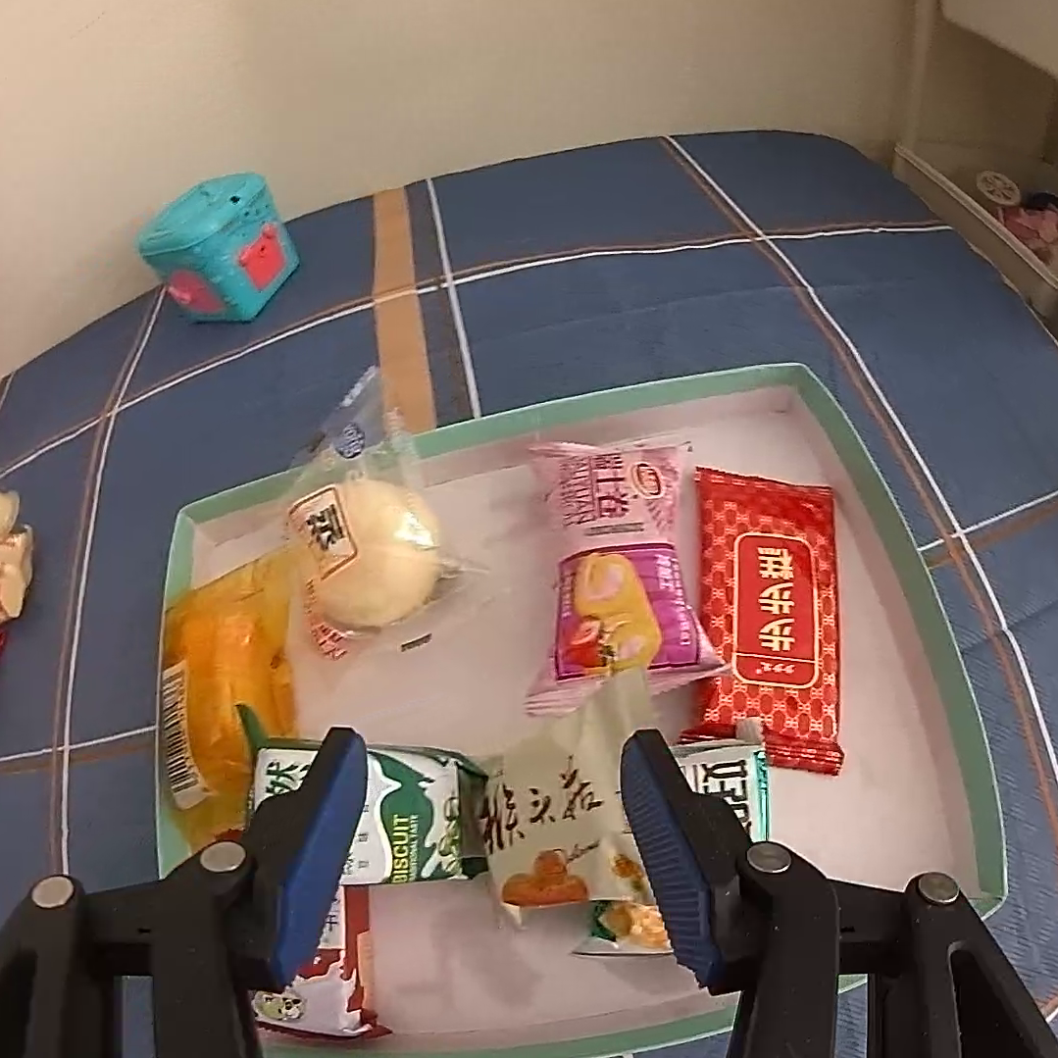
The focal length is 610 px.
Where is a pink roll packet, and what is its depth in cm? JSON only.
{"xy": [624, 610], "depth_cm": 18.5}
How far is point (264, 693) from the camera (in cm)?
20.5
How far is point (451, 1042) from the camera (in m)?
0.164
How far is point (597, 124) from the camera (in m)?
0.376
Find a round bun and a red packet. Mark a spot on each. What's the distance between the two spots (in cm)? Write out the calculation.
Round bun: pixel (389, 579), depth ≈ 20.6 cm
Red packet: pixel (771, 570), depth ≈ 20.7 cm
Difference across the image ≈ 13.9 cm
Depth difference = 20.7 − 20.6 = 0.1 cm
Distance = √(difference across the image² + depth difference²) = √(13.9² + 0.1²) = 13.9 cm
